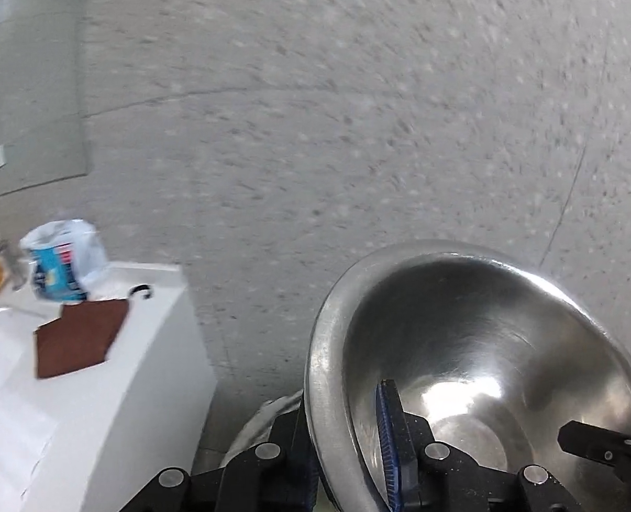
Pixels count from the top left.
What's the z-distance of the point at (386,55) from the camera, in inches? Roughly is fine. Approximately 14 inches.
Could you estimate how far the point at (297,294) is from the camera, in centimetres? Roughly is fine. Approximately 56 centimetres.
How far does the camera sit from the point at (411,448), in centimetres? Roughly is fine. Approximately 7 centimetres.
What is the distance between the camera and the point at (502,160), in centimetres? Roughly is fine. Approximately 40 centimetres.
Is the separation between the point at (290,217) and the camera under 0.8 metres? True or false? True.
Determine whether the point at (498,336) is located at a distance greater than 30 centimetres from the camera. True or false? False.
